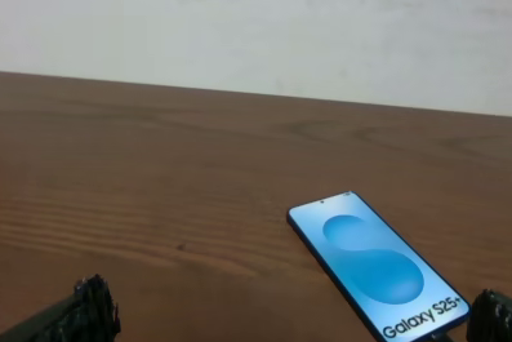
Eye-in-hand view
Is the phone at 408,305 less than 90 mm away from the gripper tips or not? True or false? false
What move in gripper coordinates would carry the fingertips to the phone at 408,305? right 82 mm, down 147 mm, forward 152 mm
